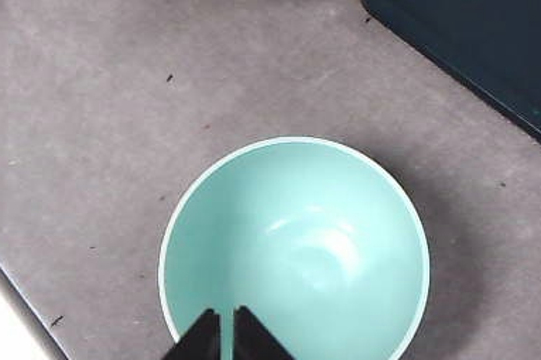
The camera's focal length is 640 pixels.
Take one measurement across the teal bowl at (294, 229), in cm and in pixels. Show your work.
Actual span ≈ 12.5 cm
Edge pixels: (159, 259), (427, 276)
Span in the image = √((427 - 159)² + (276 - 259)²) = 269 px
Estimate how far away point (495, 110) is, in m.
0.33
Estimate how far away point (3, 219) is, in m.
0.40
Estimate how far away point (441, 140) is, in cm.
33.1
